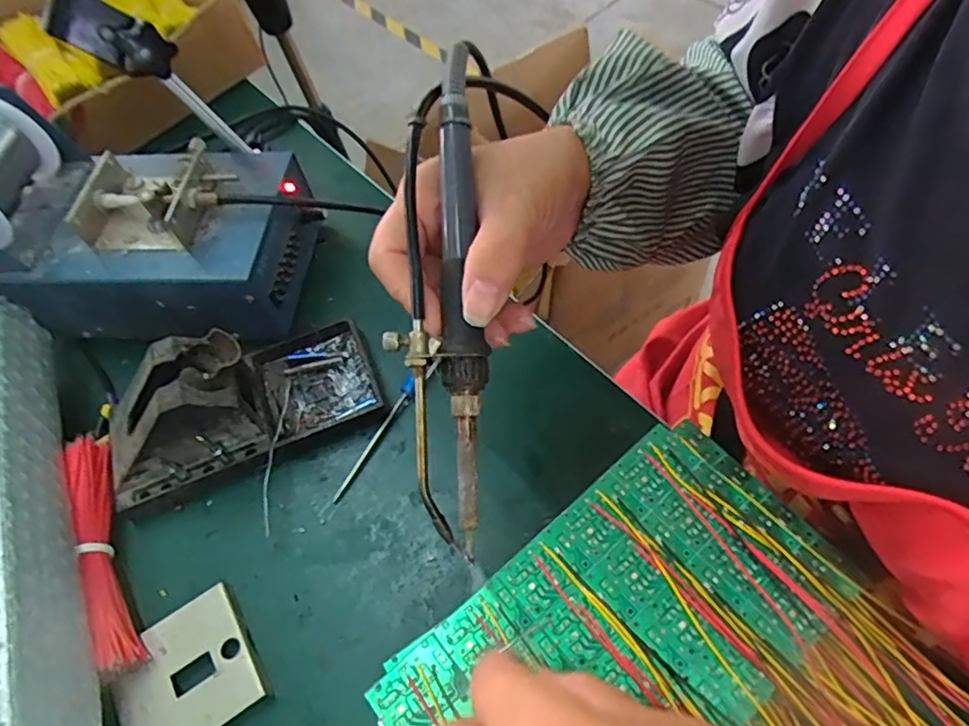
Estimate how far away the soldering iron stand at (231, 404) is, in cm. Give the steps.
Edges: (112, 446), (364, 338)
Real size ~ 16.0 cm
Size in the image = sqrt((364 - 112)**2 + (446 - 338)**2) = 274 px
Focal length ~ 600 px
Distance from the camera = focal length * real size / size in the image = 600 * 16.0 / 274 = 35.0 cm
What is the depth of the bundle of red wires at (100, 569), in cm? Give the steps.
Edges: (81, 436), (123, 670)
Real size ~ 12.7 cm
Size in the image = sqrt((123 - 81)**2 + (670 - 436)**2) = 238 px
Distance from the camera = focal length * real size / size in the image = 600 * 12.7 / 238 = 32.0 cm
